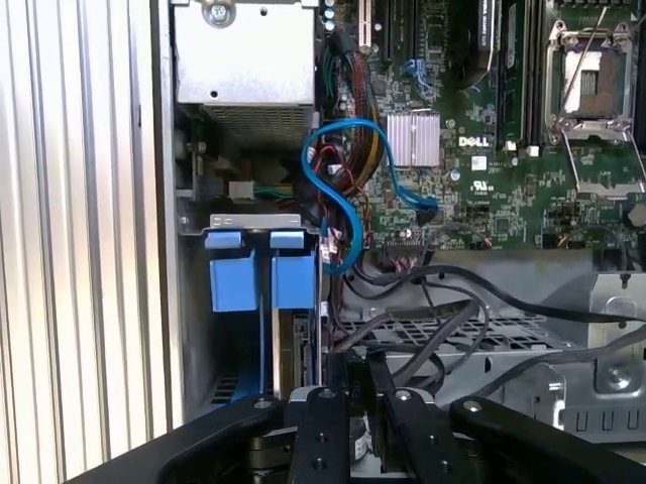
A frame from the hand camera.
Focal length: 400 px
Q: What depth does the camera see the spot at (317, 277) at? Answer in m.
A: 0.203 meters
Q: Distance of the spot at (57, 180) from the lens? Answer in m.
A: 0.327 meters
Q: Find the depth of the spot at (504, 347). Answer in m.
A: 0.281 meters
